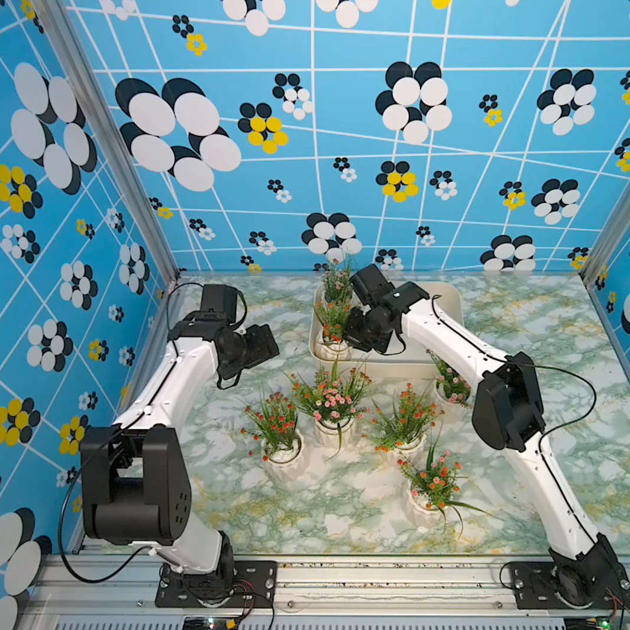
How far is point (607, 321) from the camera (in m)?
1.18
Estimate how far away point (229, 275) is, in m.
1.24
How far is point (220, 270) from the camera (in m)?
1.27
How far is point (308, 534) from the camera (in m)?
0.81
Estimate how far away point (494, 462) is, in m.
0.89
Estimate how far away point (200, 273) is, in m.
1.27
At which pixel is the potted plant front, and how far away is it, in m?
(433, 487), 0.707 m
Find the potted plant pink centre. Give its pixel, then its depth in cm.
(332, 399), 80.8 cm
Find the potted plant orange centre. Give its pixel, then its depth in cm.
(403, 429), 82.0 cm
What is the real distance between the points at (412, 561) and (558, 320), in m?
0.69
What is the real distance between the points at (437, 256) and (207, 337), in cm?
78.6
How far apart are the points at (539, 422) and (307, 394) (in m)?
0.41
